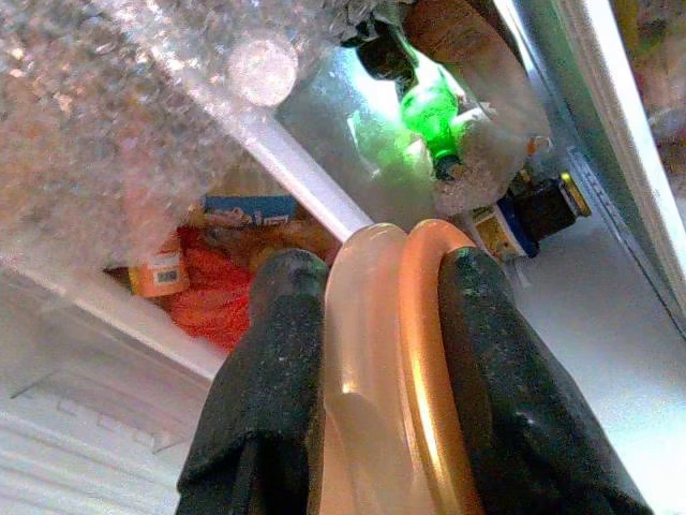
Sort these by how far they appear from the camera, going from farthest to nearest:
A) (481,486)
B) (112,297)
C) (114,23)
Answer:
(112,297) > (114,23) > (481,486)

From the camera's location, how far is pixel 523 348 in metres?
0.063

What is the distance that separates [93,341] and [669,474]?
1.793 ft

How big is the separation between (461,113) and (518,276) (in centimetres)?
23.8

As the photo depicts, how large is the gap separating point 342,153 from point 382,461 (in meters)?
0.482

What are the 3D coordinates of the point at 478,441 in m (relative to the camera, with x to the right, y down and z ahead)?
(0.019, 0.027, 0.062)

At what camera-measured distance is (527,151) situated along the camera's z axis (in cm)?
52.9

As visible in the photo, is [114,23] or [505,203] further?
[505,203]

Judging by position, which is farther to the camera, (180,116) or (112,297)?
(112,297)

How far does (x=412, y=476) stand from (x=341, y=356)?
22mm

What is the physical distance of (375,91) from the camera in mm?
538

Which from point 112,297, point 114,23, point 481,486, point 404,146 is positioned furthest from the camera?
point 404,146

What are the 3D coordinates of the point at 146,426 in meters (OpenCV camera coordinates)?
(-0.258, 0.221, 0.553)

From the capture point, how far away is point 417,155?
562 millimetres

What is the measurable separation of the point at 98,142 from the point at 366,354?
0.496ft

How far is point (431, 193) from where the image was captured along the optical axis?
1.734 ft

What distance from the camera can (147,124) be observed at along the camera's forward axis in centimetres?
17.4

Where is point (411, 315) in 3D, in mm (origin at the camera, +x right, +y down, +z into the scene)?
(11, 11, 75)

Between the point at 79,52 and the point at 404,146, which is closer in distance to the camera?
the point at 79,52

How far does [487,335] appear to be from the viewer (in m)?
0.065

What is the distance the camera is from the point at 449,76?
52.6 centimetres

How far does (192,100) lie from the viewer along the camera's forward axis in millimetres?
175

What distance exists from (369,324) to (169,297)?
14.70 inches
